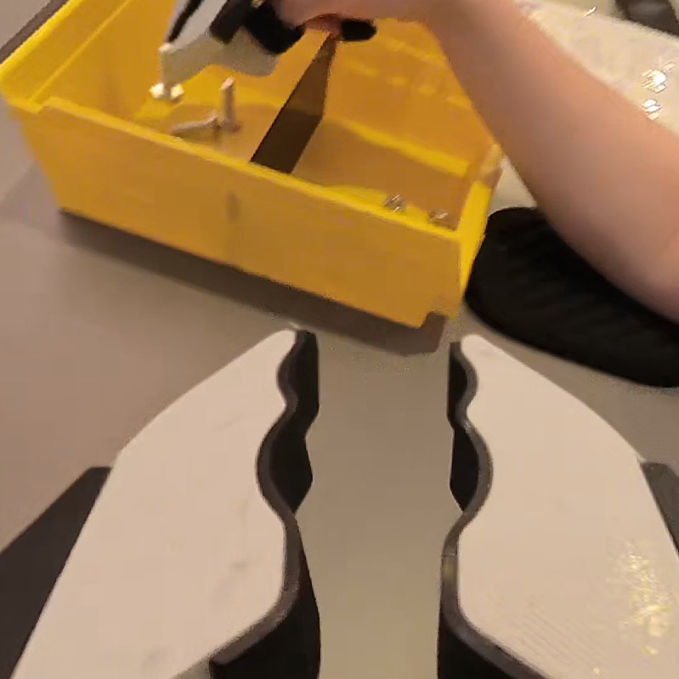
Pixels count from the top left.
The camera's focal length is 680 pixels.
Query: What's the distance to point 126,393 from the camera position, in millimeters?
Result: Approximately 418 mm.
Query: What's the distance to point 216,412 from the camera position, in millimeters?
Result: Approximately 105 mm.
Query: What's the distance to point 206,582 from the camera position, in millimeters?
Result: Approximately 76 mm.
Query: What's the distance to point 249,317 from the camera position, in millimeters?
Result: Approximately 462 mm.
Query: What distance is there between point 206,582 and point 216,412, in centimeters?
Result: I'd say 3.3 cm.
